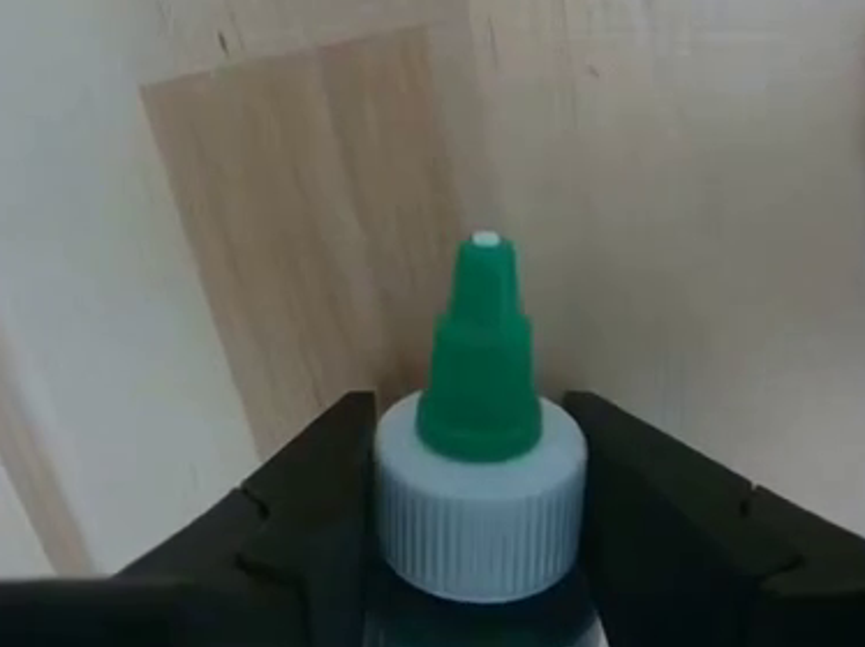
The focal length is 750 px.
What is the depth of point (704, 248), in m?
0.10
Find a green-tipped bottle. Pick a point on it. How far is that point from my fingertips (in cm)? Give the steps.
Where the fingertips would meet: pixel (471, 419), depth ≈ 10.9 cm
Green-tipped bottle: pixel (479, 447), depth ≈ 8.7 cm
Ahead = object depth - fingertip depth = 8.7 - 10.9 = -2.2 cm
Right of the fingertips ≈ -0.1 cm
Down from the fingertips ≈ 0.0 cm
Straight-line distance = sqrt(ahead^2 + right^2 + down^2) = sqrt((-2.2)^2 + (-0.1)^2 + 0.0^2) = 2.2 cm
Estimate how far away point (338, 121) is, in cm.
9.7
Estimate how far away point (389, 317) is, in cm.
10.7
